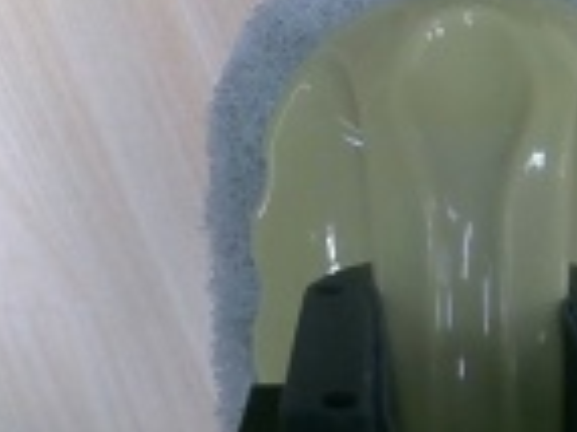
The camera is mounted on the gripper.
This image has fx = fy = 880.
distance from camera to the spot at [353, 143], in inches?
4.0 in
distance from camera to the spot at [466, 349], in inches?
3.5 in
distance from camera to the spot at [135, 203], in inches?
9.5 in
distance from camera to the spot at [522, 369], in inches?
3.5 in
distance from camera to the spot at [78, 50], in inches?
9.6 in
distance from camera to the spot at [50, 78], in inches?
9.6 in
